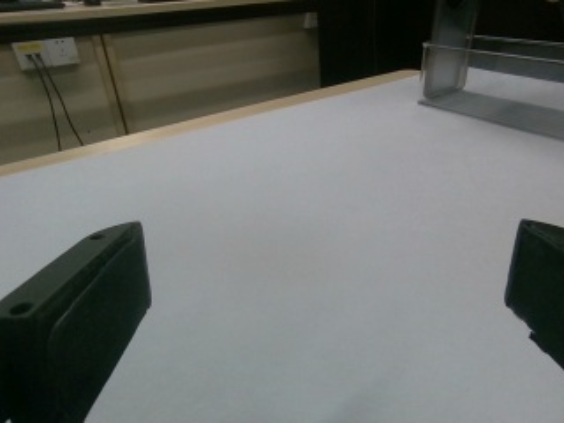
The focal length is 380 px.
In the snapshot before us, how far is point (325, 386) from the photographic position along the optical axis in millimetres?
167

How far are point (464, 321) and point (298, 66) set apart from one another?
5.948 ft

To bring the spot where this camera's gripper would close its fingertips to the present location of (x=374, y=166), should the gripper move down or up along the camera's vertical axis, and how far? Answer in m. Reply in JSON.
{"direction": "up", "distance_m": 0.048}

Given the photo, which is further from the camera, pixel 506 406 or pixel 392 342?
pixel 392 342

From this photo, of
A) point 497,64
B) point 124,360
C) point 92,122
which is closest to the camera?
point 124,360

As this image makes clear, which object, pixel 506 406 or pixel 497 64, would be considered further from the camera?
pixel 497 64

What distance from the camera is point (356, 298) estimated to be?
0.210m

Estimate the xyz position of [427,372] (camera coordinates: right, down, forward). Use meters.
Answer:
(0.065, 0.072, 0.169)

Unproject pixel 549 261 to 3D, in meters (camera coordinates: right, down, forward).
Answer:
(0.056, 0.011, 0.079)

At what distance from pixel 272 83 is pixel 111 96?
2.368ft

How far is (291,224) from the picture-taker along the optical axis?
274mm

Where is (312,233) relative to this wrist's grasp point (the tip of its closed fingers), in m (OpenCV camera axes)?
(0.009, 0.008, 0.149)

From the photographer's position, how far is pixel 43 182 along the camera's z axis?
34.4 centimetres

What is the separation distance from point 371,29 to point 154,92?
86.3 cm

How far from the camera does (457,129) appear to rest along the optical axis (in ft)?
1.354

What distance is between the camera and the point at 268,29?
5.440 feet

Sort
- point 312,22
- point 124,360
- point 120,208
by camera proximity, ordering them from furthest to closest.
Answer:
point 312,22 > point 120,208 > point 124,360

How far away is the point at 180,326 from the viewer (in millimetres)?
200

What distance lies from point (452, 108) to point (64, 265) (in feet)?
1.589

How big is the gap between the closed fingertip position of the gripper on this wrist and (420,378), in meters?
0.099

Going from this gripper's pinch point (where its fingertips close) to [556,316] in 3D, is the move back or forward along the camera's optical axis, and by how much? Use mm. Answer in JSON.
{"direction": "back", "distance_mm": 36}

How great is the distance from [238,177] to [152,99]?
1307 mm

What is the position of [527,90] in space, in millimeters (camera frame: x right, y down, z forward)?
(338, -166, 516)

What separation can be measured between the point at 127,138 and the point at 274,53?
138.8cm

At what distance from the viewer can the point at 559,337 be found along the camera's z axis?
77mm

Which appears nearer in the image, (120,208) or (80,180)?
(120,208)

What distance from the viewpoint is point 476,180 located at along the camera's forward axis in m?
0.316
